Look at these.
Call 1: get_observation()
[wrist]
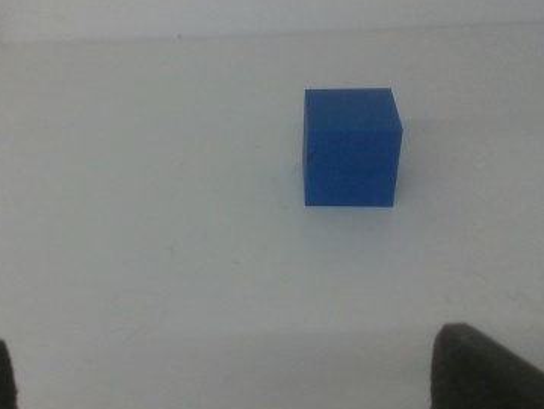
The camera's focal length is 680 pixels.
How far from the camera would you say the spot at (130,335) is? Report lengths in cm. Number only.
30.0

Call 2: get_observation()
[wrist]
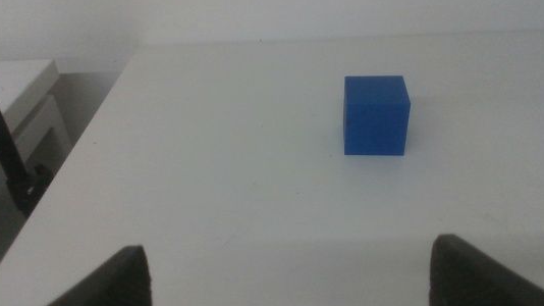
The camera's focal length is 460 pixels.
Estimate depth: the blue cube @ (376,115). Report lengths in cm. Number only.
35.5

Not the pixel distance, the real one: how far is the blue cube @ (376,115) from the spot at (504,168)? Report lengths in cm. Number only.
10.8

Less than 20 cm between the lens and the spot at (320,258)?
No.

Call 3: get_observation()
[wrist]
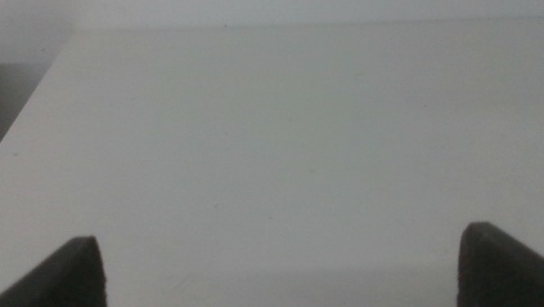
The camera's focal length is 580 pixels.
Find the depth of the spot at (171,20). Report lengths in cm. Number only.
60.7

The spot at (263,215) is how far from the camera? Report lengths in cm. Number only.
35.4

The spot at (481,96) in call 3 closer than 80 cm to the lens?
Yes.

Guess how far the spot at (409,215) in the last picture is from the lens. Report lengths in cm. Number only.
35.2

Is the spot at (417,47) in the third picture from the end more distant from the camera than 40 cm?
Yes.

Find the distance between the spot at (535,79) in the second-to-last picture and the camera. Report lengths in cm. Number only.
48.0

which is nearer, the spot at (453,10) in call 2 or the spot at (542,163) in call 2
spot at (542,163) in call 2

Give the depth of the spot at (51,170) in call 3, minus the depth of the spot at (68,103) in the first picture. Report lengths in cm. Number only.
-9.6

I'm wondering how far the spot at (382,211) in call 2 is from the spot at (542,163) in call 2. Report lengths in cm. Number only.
14.3

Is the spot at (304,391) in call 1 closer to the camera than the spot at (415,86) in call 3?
Yes.

